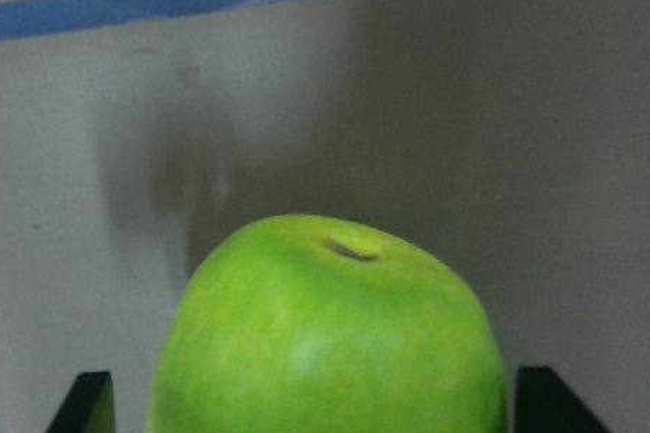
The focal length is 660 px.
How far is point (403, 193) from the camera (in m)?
0.183
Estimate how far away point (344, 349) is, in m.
0.133
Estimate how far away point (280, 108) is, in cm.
17.7
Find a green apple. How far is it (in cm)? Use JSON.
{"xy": [332, 358], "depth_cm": 13.3}
